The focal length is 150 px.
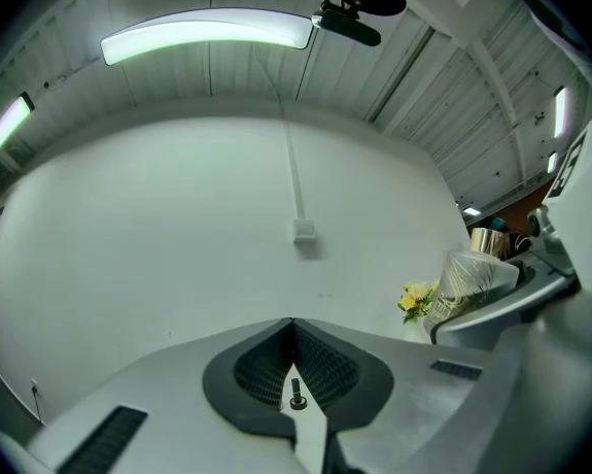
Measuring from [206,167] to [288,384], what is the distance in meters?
0.975

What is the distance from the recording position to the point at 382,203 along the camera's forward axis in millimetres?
862

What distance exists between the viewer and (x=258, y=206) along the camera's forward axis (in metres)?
0.651

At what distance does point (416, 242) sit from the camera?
835mm

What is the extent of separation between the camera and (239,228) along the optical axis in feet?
1.953

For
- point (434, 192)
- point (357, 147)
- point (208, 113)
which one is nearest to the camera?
point (208, 113)

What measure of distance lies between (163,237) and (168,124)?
2.677ft

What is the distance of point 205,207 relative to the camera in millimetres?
588

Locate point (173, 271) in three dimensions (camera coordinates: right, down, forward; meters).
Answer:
(-0.448, 0.123, 0.472)

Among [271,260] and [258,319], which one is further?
[271,260]

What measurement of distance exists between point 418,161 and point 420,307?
1.610 m

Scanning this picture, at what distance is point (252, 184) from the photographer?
2.233 ft

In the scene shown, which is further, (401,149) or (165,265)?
(401,149)

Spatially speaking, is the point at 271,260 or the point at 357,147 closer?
the point at 271,260

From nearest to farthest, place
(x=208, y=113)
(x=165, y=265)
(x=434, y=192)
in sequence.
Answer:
(x=165, y=265) < (x=208, y=113) < (x=434, y=192)

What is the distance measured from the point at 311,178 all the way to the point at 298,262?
0.446m

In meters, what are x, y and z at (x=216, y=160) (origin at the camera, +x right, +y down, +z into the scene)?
(-0.392, -0.385, 0.682)

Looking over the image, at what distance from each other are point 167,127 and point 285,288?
1.182 meters

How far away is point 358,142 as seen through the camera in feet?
3.451

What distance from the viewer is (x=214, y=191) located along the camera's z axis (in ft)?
2.047

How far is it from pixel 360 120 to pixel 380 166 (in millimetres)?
664

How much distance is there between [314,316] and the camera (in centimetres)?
54.0

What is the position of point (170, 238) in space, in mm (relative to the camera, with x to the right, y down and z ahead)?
(-489, 2, 508)
